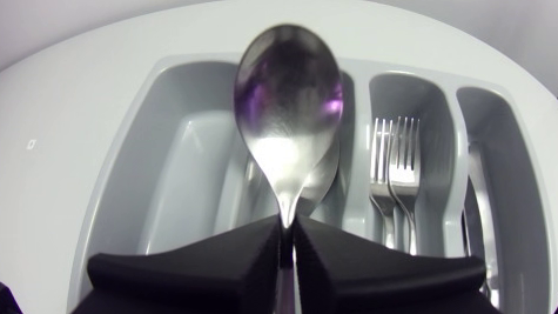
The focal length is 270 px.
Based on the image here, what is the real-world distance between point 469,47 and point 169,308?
0.399 m

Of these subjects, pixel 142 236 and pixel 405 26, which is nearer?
pixel 142 236

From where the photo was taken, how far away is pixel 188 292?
1.57 inches

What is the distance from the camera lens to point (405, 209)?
0.165 meters

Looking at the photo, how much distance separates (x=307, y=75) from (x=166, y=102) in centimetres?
13.7

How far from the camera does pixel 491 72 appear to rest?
24.4 centimetres

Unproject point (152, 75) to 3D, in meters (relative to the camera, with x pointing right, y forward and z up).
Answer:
(-0.095, 0.177, 0.059)

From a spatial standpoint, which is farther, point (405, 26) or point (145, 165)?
point (405, 26)

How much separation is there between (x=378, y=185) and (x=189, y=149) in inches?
5.72

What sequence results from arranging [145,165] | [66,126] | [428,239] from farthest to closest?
[66,126]
[145,165]
[428,239]

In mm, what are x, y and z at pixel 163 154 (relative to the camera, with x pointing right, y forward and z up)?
(-89, 193, 1)

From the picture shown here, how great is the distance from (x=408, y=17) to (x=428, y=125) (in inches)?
9.23

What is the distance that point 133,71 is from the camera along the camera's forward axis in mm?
276

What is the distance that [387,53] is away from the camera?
260 mm

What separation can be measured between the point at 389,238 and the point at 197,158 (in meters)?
0.151

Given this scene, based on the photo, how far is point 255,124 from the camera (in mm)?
97

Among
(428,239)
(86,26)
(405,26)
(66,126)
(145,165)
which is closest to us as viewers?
(428,239)

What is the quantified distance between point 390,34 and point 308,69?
10.02 inches

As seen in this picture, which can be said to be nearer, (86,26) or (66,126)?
(66,126)

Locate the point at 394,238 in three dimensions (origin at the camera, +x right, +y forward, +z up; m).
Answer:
(0.074, 0.157, -0.053)

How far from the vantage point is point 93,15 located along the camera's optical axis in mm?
366

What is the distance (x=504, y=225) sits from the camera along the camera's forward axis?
138 millimetres

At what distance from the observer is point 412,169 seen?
0.561 feet
